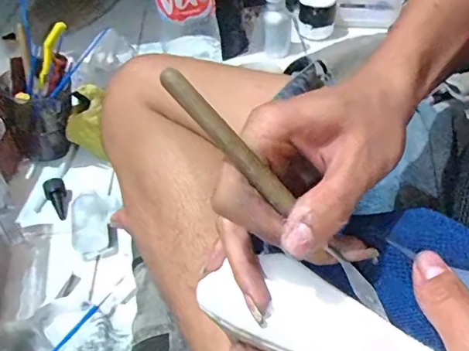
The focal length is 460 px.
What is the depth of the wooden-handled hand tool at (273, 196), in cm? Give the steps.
Opposite edges: (162, 71), (386, 312)
Actual span parallel to the image plane: about 15.1 cm
Span in the image = sqrt((386 - 162)^2 + (312 - 71)^2) = 329 px
Distance from the camera = focal length * actual span / span in the image = 460 * 15.1 / 329 = 21.1 cm
